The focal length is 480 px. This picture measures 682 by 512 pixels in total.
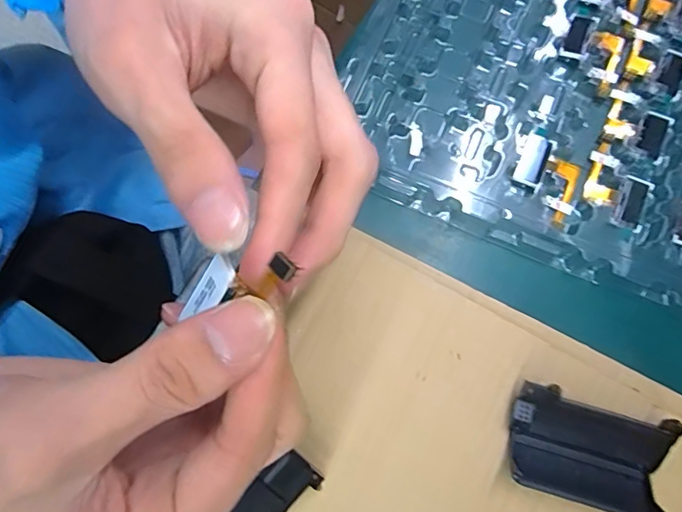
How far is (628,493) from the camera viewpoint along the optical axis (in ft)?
0.751

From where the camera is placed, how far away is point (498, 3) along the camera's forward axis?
1.024 ft

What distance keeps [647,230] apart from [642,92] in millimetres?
88

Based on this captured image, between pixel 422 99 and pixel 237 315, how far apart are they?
21.3 centimetres

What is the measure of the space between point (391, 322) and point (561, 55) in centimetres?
19.6

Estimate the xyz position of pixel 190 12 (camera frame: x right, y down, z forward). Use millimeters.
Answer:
(-45, -73, 145)

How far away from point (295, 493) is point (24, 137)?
24.0cm

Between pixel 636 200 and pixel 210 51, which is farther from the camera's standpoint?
pixel 636 200

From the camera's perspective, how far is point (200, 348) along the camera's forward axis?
12.6cm

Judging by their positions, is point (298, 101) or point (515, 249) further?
point (515, 249)

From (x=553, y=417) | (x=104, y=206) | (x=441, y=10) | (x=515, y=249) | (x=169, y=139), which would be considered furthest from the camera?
(x=104, y=206)

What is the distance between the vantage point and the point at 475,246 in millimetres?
280

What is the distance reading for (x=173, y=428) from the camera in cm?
16.4

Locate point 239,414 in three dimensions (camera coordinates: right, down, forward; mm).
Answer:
(-29, 44, 135)

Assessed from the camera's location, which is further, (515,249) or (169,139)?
(515,249)

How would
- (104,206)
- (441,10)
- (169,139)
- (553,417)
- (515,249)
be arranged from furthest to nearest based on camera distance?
1. (104,206)
2. (441,10)
3. (515,249)
4. (553,417)
5. (169,139)

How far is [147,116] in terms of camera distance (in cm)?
13.6

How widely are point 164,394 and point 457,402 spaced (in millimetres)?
168

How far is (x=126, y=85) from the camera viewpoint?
5.44 inches

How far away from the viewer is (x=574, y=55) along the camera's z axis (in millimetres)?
301

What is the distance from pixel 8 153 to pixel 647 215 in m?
0.360

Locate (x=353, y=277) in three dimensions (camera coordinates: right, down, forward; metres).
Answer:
(0.007, 0.012, 0.262)

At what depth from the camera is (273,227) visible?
145 mm
